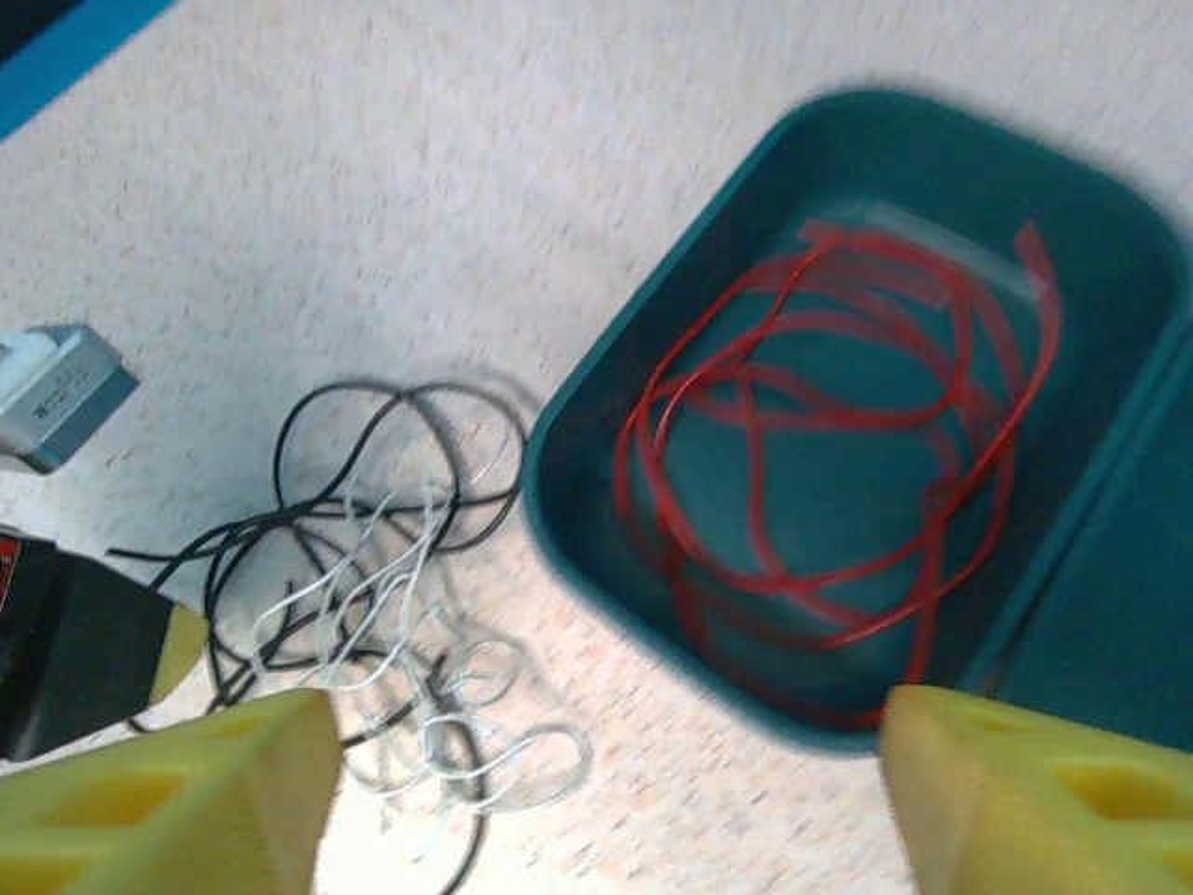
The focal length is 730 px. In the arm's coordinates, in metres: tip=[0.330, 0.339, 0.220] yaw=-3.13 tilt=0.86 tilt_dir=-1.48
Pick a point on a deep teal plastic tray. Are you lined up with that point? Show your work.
Deep teal plastic tray: at (891, 159)
Spot straight below the gripper: (654, 748)
Offset right in the image ~ 0.112 m
Offset up in the image ~ 0.236 m
Image right, in the arm's axes = (cos(yaw), sin(yaw)) = (cos(-3.13), sin(-3.13)) = (-1.000, -0.012)
Image up, in the arm's axes = (-sin(yaw), cos(yaw)) = (0.012, -1.000)
Move = offset right * image right + offset up * image up = 0.112 * (-1.000, -0.012) + 0.236 * (0.012, -1.000) = (-0.109, -0.237) m
Goal = tip + move = (0.330, 0.339) + (-0.109, -0.237) = (0.221, 0.102) m
Distance to move = sqrt((-0.109)**2 + (-0.237)**2) = 0.261 m
Lined up (within 0.02 m)? 0.261 >= 0.02, so no
